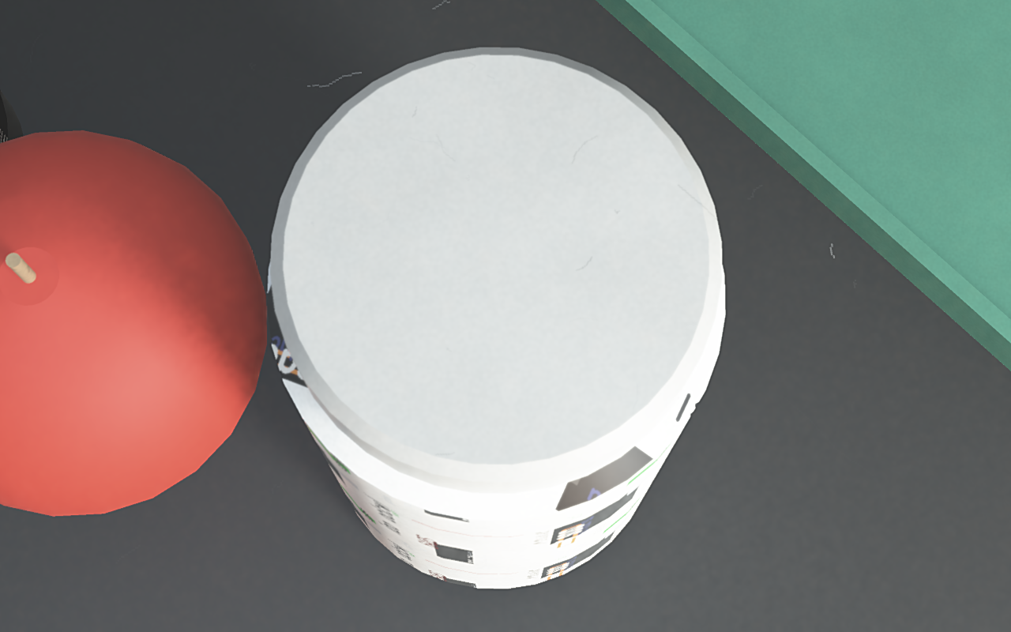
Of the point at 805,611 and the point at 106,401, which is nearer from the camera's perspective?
the point at 106,401

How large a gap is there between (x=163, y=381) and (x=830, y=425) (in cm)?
14.1

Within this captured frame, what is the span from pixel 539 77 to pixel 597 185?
18 millimetres

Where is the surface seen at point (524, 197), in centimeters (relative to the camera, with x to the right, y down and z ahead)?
(0.3, -1.6, 24.0)

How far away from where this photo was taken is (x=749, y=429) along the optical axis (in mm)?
365

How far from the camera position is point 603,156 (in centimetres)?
24.1

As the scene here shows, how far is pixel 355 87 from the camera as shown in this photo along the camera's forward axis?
384 millimetres

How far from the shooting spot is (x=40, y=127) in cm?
38.1

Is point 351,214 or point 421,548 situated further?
point 421,548

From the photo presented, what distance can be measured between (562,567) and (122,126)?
138mm

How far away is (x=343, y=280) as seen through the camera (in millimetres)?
237

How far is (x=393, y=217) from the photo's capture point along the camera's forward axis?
23.9 cm

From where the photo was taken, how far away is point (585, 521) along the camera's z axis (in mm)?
273

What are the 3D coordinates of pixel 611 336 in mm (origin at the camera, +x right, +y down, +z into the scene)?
(14, 3, 235)

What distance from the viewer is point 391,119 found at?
0.242m

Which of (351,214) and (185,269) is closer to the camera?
(351,214)

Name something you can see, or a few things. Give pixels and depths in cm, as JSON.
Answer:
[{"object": "jar", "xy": [495, 308], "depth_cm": 23.6}]

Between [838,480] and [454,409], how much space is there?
15.3cm
